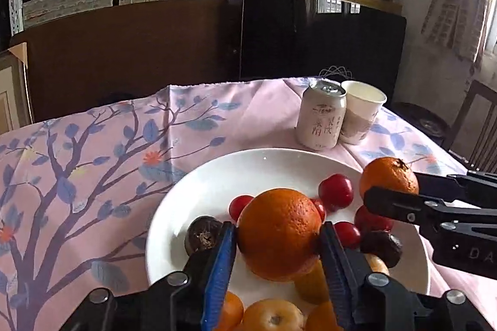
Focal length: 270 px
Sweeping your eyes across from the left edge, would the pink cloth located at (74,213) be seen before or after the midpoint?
before
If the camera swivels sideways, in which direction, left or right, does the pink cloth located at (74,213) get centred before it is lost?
left
